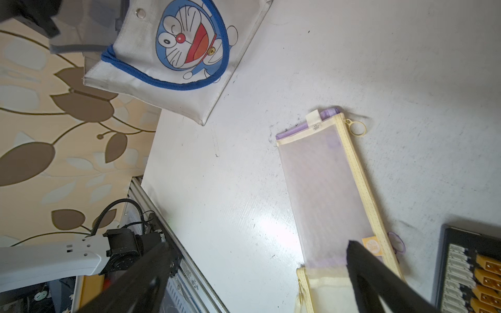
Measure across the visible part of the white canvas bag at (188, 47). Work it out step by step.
Real size ≈ 22.2 cm
Opposite edges: (126, 13), (233, 72)
Apparent size = sqrt((233 - 126)^2 + (72 - 13)^2) = 122 px
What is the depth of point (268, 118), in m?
0.353
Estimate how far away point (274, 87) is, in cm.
35.3
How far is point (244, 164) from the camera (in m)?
0.380
